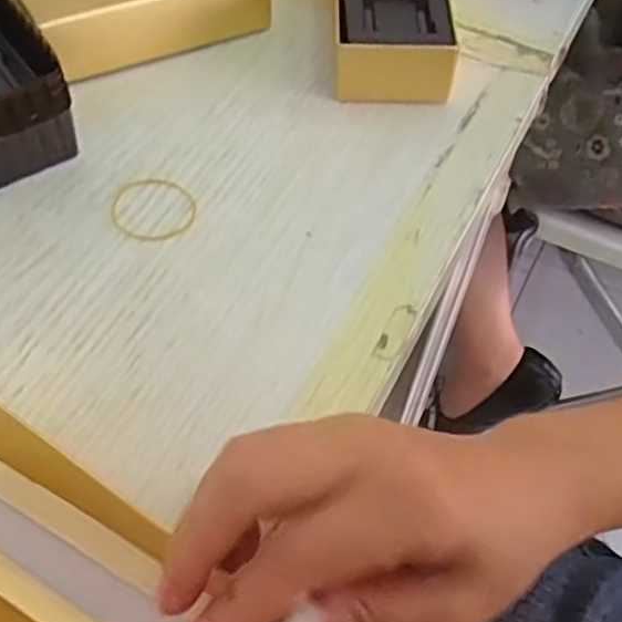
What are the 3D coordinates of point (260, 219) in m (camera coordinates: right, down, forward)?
(-0.021, -0.038, 0.330)

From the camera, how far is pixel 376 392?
0.28 meters

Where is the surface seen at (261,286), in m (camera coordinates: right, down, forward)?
(-0.019, -0.010, 0.309)

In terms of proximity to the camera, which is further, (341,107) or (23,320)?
(341,107)

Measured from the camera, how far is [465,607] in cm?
20.4

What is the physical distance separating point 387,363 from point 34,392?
128 millimetres

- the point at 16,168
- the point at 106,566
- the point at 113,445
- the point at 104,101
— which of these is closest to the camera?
the point at 106,566

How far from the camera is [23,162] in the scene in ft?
1.08

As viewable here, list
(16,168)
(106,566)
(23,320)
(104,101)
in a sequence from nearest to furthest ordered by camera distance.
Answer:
(106,566) < (23,320) < (16,168) < (104,101)

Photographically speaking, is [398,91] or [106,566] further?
[398,91]

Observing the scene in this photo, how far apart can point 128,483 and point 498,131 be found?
0.764 feet

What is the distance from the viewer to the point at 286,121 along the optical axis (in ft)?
1.20

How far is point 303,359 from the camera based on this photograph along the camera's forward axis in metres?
0.29

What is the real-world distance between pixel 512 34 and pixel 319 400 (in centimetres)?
24.6

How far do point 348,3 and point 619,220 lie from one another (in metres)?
0.47

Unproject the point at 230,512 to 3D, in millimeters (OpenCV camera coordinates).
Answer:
(-20, 51, 194)

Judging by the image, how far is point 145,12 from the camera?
36.9cm

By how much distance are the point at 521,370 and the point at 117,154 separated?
2.219 ft

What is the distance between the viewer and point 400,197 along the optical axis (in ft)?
1.12

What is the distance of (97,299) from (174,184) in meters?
0.07

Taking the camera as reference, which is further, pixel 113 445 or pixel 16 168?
pixel 16 168

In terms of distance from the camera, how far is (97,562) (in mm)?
238

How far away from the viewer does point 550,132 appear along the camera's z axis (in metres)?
0.69
